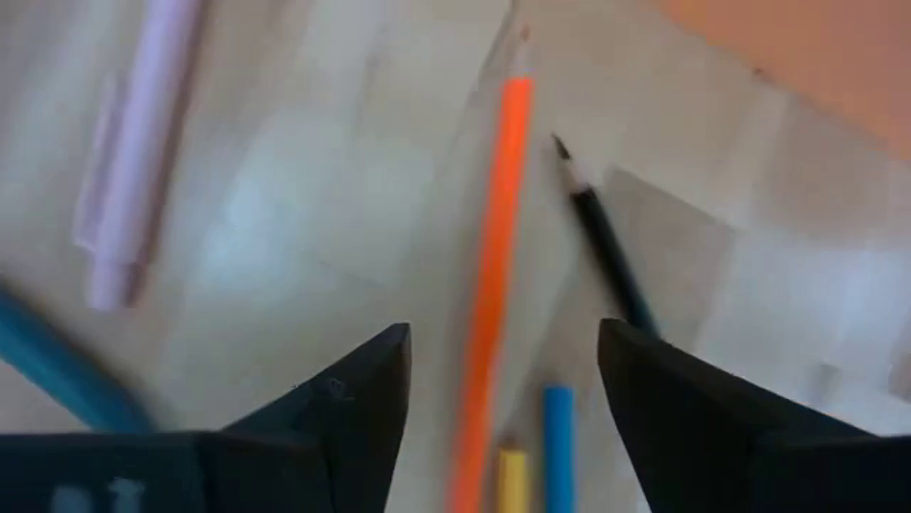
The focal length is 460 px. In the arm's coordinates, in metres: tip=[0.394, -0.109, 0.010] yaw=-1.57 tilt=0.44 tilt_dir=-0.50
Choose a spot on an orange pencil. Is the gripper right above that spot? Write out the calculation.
Orange pencil: at (490, 271)
Spot straight below the gripper: (487, 334)
Gap right in the picture ≈ 0.000 m
Gap up in the picture ≈ 0.017 m
Picture right, in the arm's axes = (cos(yaw), sin(yaw)) = (cos(-1.57), sin(-1.57)) = (0.001, -1.000)
Picture up, in the arm's axes = (-sin(yaw), cos(yaw)) = (1.000, 0.001)
Move = gap right * picture right + gap up * picture up = 0.000 * (0.001, -1.000) + 0.017 * (1.000, 0.001) = (0.017, 0.000) m
Target = tip + move = (0.394, -0.109) + (0.017, 0.000) = (0.411, -0.109) m
Distance to move = sqrt(0.017^2 + 0.000^2) = 0.017 m
Lined up (within 0.02 m)? 0.017 < 0.02, so yes
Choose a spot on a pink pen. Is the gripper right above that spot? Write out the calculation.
Pink pen: at (135, 143)
Spot straight below the gripper: (487, 334)
Gap right in the picture ≈ -0.083 m
Gap up in the picture ≈ 0.046 m
Picture right, in the arm's axes = (cos(yaw), sin(yaw)) = (cos(-1.57), sin(-1.57)) = (0.001, -1.000)
Picture up, in the arm's axes = (-sin(yaw), cos(yaw)) = (1.000, 0.001)
Move = gap right * picture right + gap up * picture up = -0.083 * (0.001, -1.000) + 0.046 * (1.000, 0.001) = (0.046, 0.083) m
Target = tip + move = (0.394, -0.109) + (0.046, 0.083) = (0.440, -0.026) m
Distance to move = sqrt(0.046^2 + 0.083^2) = 0.095 m
Lined up (within 0.02 m)? 0.095 >= 0.02, so no
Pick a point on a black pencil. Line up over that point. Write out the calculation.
Black pencil: at (609, 257)
Spot straight below the gripper: (487, 334)
Gap right in the picture ≈ 0.034 m
Gap up in the picture ≈ 0.020 m
Picture right, in the arm's axes = (cos(yaw), sin(yaw)) = (cos(-1.57), sin(-1.57)) = (0.001, -1.000)
Picture up, in the arm's axes = (-sin(yaw), cos(yaw)) = (1.000, 0.001)
Move = gap right * picture right + gap up * picture up = 0.034 * (0.001, -1.000) + 0.020 * (1.000, 0.001) = (0.020, -0.034) m
Target = tip + move = (0.394, -0.109) + (0.020, -0.034) = (0.414, -0.143) m
Distance to move = sqrt(0.020^2 + (-0.034)^2) = 0.039 m
Lined up already (within 0.02 m)? 0.039 >= 0.02, so no
